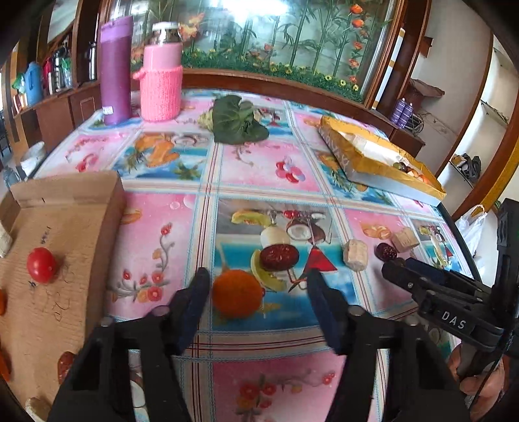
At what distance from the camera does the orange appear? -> Approx. 11.7 cm.
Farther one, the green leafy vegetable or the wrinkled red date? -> The green leafy vegetable.
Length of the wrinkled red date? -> Approx. 3.2 cm.
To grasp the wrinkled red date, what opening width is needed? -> Approx. 2.1 cm.
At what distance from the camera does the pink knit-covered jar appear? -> Approx. 22.8 cm.
